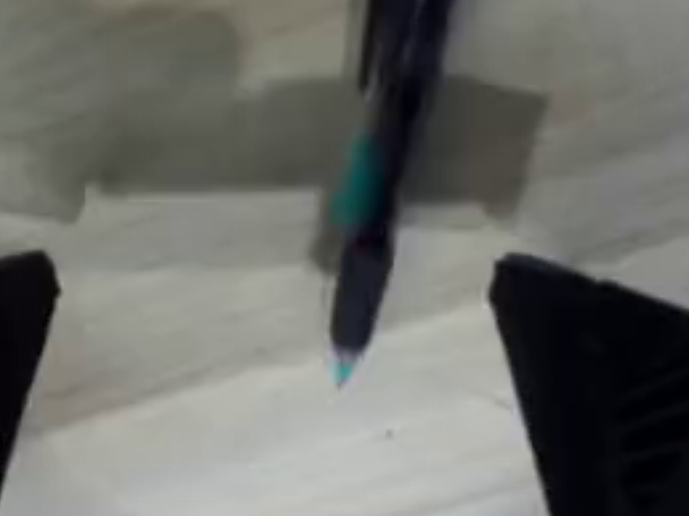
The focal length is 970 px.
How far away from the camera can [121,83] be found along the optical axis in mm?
193

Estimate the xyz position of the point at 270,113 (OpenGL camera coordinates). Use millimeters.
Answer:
(-16, 30, -202)

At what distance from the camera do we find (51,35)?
184mm

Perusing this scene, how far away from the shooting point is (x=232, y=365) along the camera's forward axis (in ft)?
0.848

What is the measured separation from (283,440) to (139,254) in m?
0.084

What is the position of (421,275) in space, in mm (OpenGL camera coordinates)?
(19, -4, -241)

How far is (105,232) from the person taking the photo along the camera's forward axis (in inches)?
8.70

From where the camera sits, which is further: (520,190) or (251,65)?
(520,190)

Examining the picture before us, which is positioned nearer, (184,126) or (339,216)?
(184,126)

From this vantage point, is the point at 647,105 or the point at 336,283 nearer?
the point at 647,105

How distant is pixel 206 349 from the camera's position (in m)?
0.253

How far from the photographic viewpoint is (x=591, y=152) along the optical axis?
21.9 centimetres

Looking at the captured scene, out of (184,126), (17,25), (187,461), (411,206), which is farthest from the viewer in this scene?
(187,461)

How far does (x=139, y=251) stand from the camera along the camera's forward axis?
0.742ft

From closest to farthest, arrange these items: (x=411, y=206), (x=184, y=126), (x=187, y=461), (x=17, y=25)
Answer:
(x=17, y=25) → (x=184, y=126) → (x=411, y=206) → (x=187, y=461)

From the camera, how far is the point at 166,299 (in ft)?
0.783

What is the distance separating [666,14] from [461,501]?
0.176 meters

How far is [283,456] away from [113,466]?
0.050 metres

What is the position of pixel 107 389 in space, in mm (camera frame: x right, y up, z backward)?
(-64, -36, -261)

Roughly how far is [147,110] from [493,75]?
72 mm

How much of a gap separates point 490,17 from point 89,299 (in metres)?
0.117

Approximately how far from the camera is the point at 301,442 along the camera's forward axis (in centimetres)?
28.6

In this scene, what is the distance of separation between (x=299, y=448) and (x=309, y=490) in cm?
2.4
